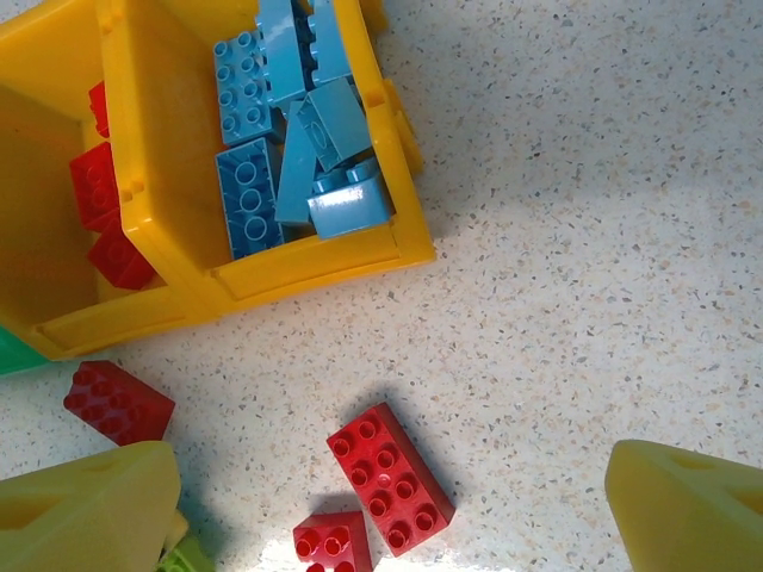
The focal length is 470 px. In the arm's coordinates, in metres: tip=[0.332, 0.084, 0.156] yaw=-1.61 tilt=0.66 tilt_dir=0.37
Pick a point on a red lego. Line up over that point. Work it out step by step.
Red lego: pixel (128, 411)
Going straight down, the gripper lands at: (478, 398)
Gap right in the image ≈ -0.201 m
Gap up in the image ≈ -0.009 m
Image right, in the arm's axes = (cos(yaw), sin(yaw)) = (cos(-1.61), sin(-1.61)) = (-0.039, -0.999)
Image up, in the arm's axes = (-sin(yaw), cos(yaw)) = (0.999, -0.039)
Move = gap right × image right + gap up × image up = -0.201 × (-0.039, -0.999) + (-0.009) × (0.999, -0.039) = (-0.001, 0.201) m
Target = tip + move = (0.332, 0.084) + (-0.001, 0.201) = (0.331, 0.285) m
Length of the move = √((-0.001)² + 0.201²) = 0.201 m
Lined up before moving (within 0.02 m)? 0.201 ≥ 0.02, so no
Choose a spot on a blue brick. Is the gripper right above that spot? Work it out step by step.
Blue brick: pixel (332, 118)
Going straight down, the gripper lands at: (478, 398)
Gap right in the image ≈ -0.051 m
Gap up in the image ≈ 0.125 m
Image right, in the arm's axes = (cos(yaw), sin(yaw)) = (cos(-1.61), sin(-1.61)) = (-0.039, -0.999)
Image up, in the arm's axes = (-sin(yaw), cos(yaw)) = (0.999, -0.039)
Move = gap right × image right + gap up × image up = -0.051 × (-0.039, -0.999) + 0.125 × (0.999, -0.039) = (0.127, 0.046) m
Target = tip + move = (0.332, 0.084) + (0.127, 0.046) = (0.459, 0.130) m
Length of the move = √(0.127² + 0.046²) = 0.135 m
Lined up (within 0.02 m)? 0.135 ≥ 0.02, so no
